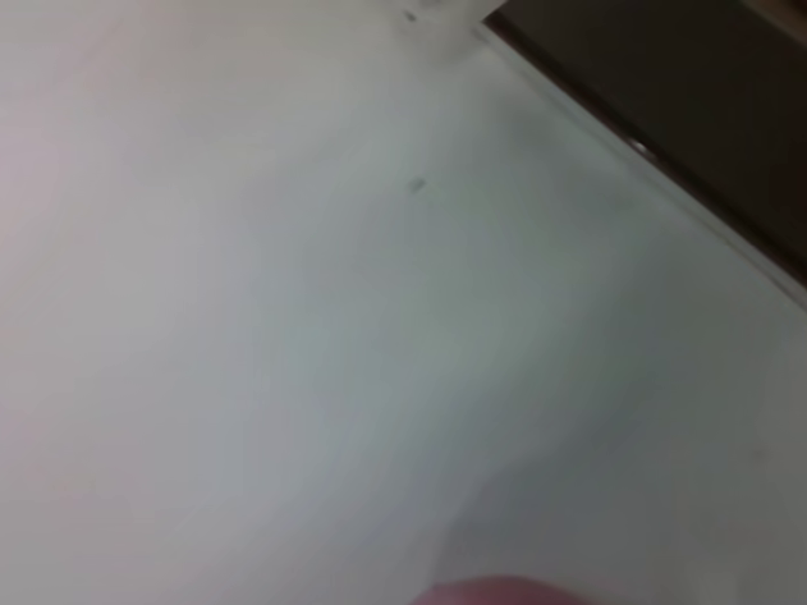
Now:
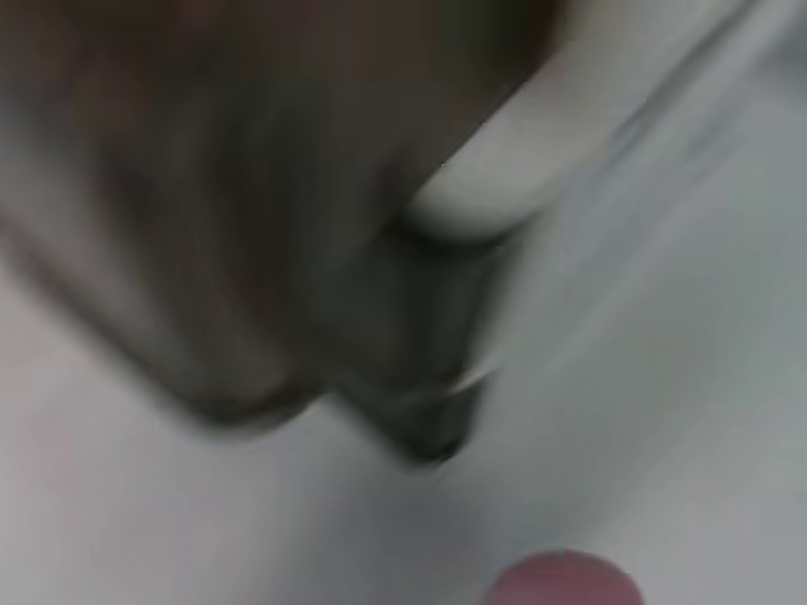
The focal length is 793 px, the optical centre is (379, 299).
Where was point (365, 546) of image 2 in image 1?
[751, 411]
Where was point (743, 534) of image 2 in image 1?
out of view
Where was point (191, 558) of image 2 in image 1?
[483, 380]
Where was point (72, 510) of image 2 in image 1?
[326, 288]
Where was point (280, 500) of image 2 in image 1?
[623, 322]
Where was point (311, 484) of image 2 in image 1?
[674, 305]
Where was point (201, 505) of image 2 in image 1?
[503, 310]
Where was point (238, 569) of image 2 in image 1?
[550, 409]
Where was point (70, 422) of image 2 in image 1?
[331, 167]
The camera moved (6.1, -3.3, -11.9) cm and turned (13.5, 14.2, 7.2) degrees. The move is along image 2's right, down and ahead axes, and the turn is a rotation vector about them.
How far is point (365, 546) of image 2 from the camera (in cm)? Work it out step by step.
Match in image 1: (751, 411)
Lens distortion: small
Without the rotation = (751, 411) rotated by (-13.5, -14.2, -7.2) degrees = (567, 559)
Shift in x = 567 - 365 = 202 px
Pixels from centre = 567 - 379 = 188 px
Depth = (focal length * move right - pixels from centre * move ahead) / shift = (793 * 6.1 - 188 * (-11.9)) / 202 = (4837.3 - (-2237.2)) / 202 = 7074.5 / 202 = 35.0 cm
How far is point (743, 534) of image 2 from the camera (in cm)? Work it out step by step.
Match in image 1: out of view, so can't triangulate
Estimated depth ≈ 36.6 cm
